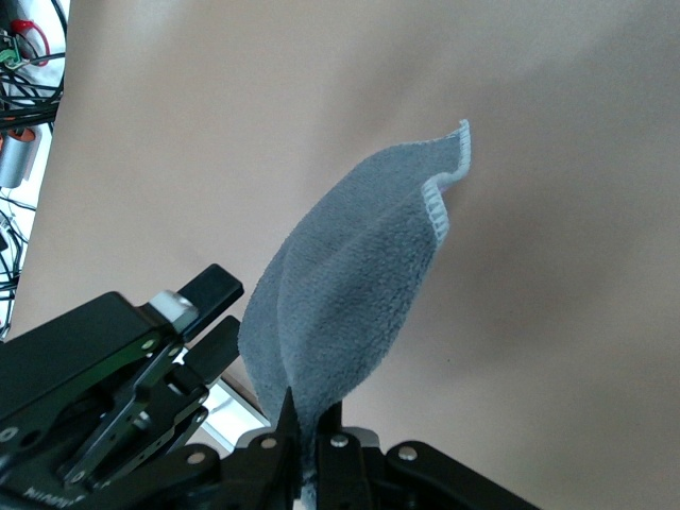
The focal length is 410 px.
[request] At what distance from the camera does the towel at (361, 267) appear, in cm? Leave out the unit.
[reply] 14
[request] Which one is more distant from the lens: point (152, 475) or point (320, 329)?
[reply] point (320, 329)
[request] Which is nearer in depth, point (347, 126) or point (51, 327)?
[reply] point (51, 327)
[request] which one closer to camera, point (129, 305) or point (404, 119)?
[reply] point (129, 305)
[request] How far from the towel at (361, 267) is point (404, 119), in cm? Leave out the unit.
[reply] 23
[request] If I'm looking through this camera, how far away is point (295, 485), in cm? Leave out the unit.
[reply] 13
[request] Judging from the image, how far is point (320, 329) from point (129, 305), in cm? Leave out the unit.
[reply] 12
